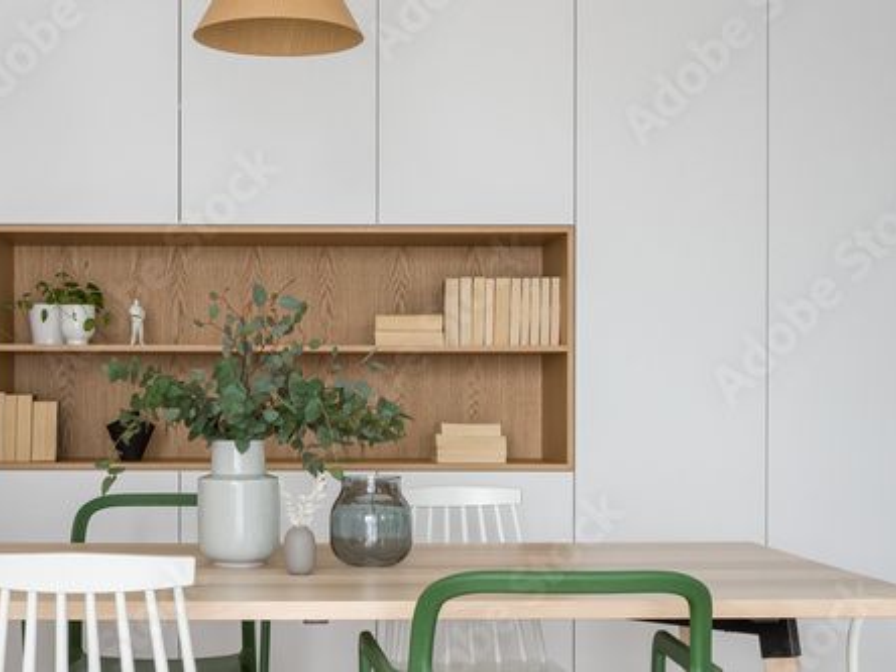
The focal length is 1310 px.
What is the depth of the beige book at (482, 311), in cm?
412.9
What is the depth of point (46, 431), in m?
4.098
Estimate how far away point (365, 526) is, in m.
2.541
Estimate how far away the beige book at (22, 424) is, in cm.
408.6
